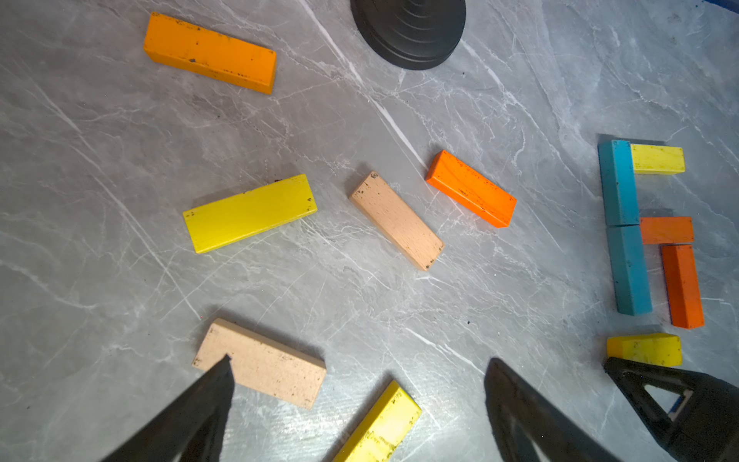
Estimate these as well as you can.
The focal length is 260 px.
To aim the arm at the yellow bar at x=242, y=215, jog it 8.7 centimetres to the left and 0.9 centimetres up.
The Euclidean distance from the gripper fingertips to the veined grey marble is 22.0 centimetres.
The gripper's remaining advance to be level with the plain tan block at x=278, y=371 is 6.0 centimetres.
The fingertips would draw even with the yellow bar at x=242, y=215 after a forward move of 11.0 centimetres.
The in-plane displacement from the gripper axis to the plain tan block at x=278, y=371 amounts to 6.0 centimetres to the left and 8.3 centimetres down.
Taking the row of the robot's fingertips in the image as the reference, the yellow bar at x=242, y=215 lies above it.
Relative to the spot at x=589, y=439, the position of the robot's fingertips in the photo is higher.
